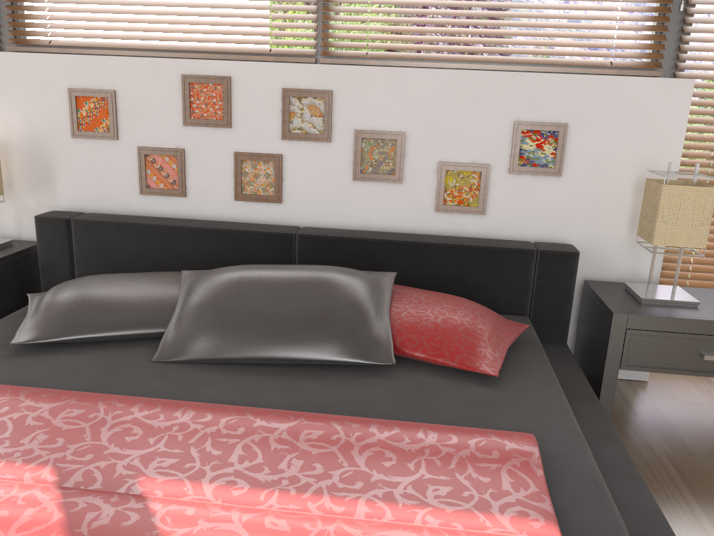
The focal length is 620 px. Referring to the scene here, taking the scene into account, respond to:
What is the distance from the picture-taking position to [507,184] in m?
2.44

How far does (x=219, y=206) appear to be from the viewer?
2594 millimetres

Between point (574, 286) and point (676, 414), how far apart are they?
60 centimetres

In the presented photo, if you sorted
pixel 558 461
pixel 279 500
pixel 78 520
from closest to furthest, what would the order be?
pixel 78 520 → pixel 279 500 → pixel 558 461

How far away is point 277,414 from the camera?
57.6 inches

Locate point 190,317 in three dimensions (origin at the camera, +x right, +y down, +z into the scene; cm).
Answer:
(-50, 15, 187)

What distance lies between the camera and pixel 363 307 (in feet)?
6.17

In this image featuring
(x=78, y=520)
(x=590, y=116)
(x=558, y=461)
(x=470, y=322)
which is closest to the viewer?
(x=78, y=520)

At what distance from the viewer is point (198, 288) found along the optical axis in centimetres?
195

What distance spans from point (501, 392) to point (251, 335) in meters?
0.73

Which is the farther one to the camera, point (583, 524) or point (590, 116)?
point (590, 116)

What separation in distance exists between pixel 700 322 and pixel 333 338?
4.04ft

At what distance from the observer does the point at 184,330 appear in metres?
1.86

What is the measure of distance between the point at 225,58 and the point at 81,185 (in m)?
0.82

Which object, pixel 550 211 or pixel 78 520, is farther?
pixel 550 211

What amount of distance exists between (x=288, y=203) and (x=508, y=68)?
1.07 metres

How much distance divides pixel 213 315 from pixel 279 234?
0.63m

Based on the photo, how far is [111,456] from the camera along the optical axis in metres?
1.30

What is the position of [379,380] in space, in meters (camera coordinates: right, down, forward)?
(0.06, 0.32, 1.76)

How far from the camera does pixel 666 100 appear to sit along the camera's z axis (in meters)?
2.30

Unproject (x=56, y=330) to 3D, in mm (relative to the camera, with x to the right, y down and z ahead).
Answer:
(-906, 188, 1867)

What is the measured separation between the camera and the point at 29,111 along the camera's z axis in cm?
258

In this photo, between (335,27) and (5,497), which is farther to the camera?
(335,27)
